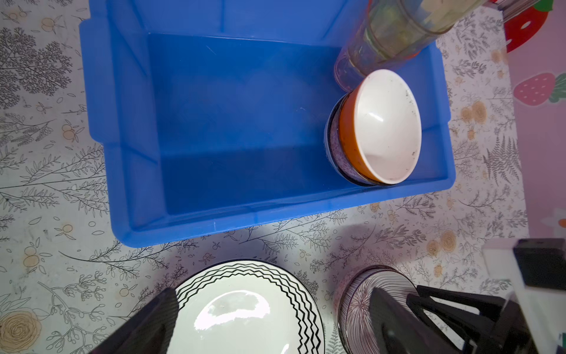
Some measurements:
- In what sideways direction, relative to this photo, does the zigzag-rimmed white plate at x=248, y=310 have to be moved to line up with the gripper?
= right
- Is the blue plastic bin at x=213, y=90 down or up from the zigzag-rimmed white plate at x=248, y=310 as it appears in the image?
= up
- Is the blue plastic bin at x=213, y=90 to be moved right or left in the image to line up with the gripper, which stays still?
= right
